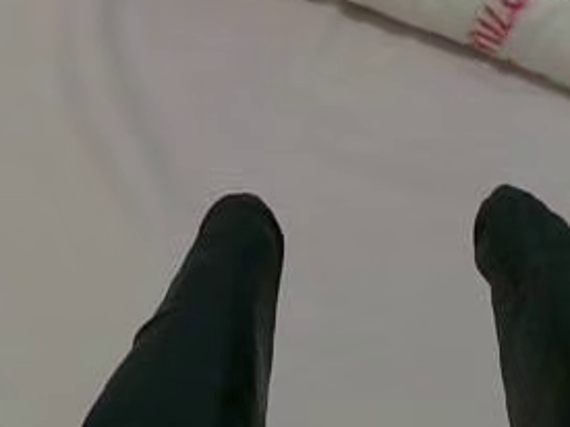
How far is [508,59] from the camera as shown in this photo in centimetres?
49.0

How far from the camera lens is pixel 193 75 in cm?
51.3

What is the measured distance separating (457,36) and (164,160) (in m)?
0.191

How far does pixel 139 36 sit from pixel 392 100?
0.176 m

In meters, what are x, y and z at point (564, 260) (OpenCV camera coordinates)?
(0.028, 0.005, 0.084)

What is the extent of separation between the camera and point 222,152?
46.6cm

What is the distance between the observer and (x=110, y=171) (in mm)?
461

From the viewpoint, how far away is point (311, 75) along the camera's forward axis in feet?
1.658

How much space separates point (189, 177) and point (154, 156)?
0.028m

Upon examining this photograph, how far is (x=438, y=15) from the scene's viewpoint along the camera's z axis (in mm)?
501

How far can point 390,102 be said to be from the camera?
0.484 m

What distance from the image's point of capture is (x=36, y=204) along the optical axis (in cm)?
44.8

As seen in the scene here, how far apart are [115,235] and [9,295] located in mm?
56

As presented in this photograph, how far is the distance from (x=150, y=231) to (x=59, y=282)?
50mm

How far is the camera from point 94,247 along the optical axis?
0.424 m

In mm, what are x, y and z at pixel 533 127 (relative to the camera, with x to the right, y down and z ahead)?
(137, -47, 462)

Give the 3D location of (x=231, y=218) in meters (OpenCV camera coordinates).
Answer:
(-0.006, 0.000, 0.099)
